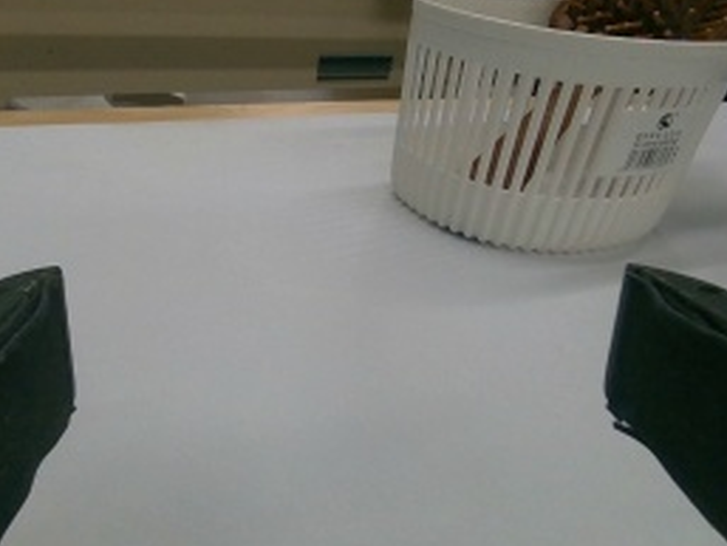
The z-distance from the camera to the smooth matt counter near (x=210, y=287) is 242 mm.
The camera's distance to the small label near (x=657, y=145) comes out to 288 mm.
The actual distance between the small label near (x=657, y=145) and the smooth matt counter near (x=210, y=287) is close to 204 mm.
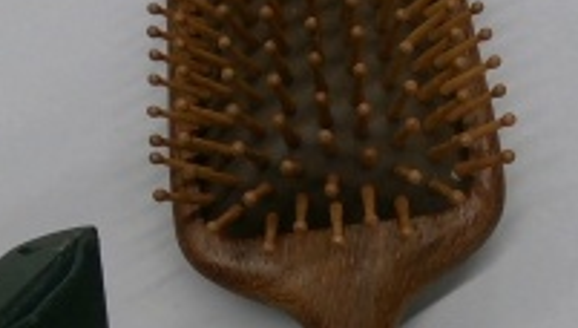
The z-distance from the camera to the spot at (x=427, y=174) is 145 mm.
The camera's distance to the spot at (x=289, y=266) comes out to 146 mm.
The actual distance between the spot at (x=21, y=125) and the spot at (x=530, y=30) is close to 153 mm.
